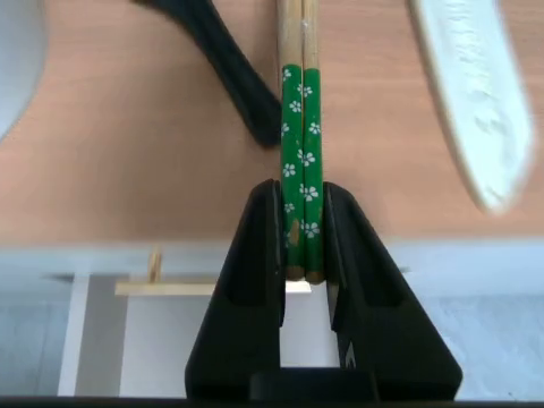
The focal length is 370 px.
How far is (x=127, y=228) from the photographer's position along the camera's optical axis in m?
0.20

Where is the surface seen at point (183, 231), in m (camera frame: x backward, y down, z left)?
(-0.201, 0.015, 0.048)

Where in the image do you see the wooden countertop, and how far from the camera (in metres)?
(116, 170), 0.208 metres

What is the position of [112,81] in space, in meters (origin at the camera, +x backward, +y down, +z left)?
(-0.228, -0.076, 0.099)

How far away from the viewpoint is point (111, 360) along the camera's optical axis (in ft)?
1.59

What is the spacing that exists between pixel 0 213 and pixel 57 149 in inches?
1.77

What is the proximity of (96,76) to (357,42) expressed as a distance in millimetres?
171

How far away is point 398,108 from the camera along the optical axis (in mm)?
234

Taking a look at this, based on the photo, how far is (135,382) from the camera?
1.711 ft

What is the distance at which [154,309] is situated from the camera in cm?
55.5

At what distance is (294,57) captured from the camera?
14.3 cm

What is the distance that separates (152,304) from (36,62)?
42.6 cm

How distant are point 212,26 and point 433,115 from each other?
14.8 centimetres

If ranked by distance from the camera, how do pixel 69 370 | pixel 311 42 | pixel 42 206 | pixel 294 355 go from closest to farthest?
pixel 311 42, pixel 42 206, pixel 69 370, pixel 294 355

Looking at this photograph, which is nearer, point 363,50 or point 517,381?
point 363,50

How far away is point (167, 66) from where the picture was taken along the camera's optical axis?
0.23m

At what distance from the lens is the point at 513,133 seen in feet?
0.76

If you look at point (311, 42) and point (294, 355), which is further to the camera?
point (294, 355)
